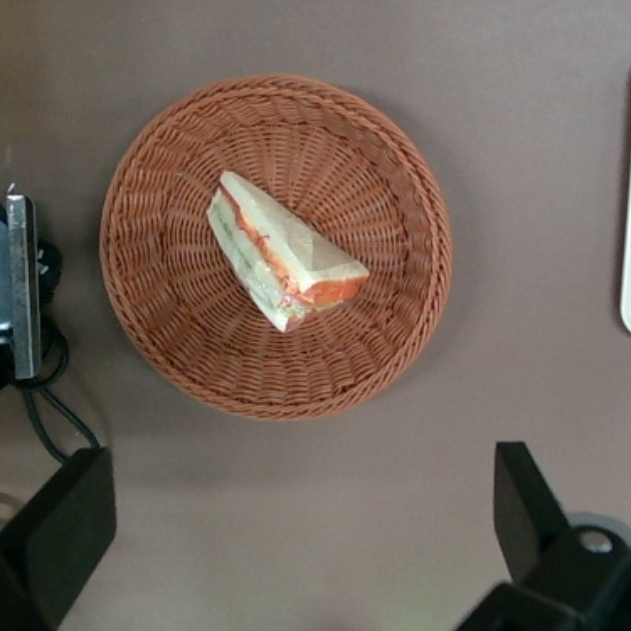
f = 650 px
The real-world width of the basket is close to 29.2 centimeters.
